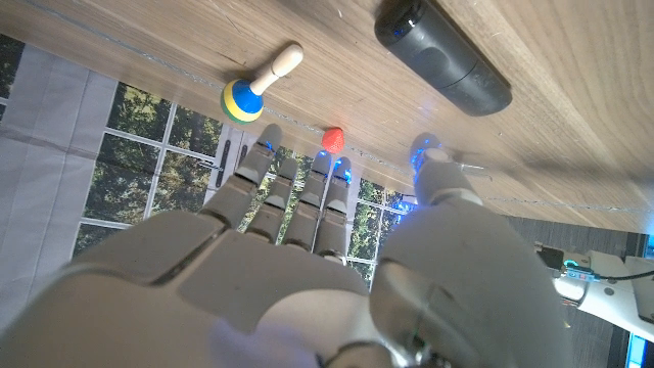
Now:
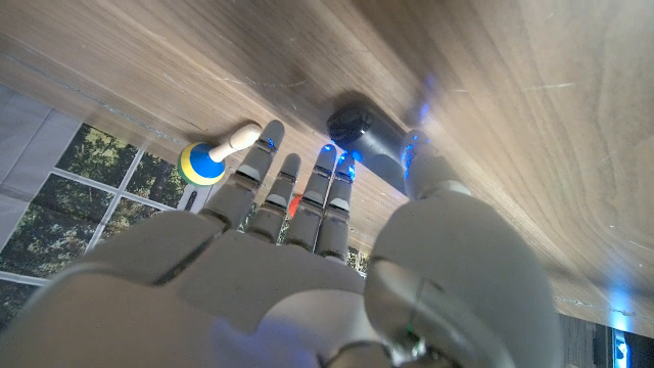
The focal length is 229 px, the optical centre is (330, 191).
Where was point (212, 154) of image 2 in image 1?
[253, 87]
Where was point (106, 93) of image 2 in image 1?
[146, 38]
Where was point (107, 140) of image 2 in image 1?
[143, 97]
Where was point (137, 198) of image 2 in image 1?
[180, 150]
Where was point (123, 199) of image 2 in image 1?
[168, 152]
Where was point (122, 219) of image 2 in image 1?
[171, 170]
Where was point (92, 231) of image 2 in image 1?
[149, 182]
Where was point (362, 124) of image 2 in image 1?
[412, 17]
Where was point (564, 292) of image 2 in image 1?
[598, 198]
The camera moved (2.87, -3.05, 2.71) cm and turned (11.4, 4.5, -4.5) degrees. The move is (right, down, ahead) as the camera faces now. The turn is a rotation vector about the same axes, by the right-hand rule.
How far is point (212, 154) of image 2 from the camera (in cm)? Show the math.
Same point in image 1: (253, 87)
Lens distortion: small, but non-square pixels can throw off triangulation
Depth by eye ≈ 27.5 cm
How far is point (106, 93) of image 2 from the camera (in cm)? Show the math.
Same point in image 1: (146, 38)
Lens distortion: small, but non-square pixels can throw off triangulation
Depth by eye ≈ 28.7 cm
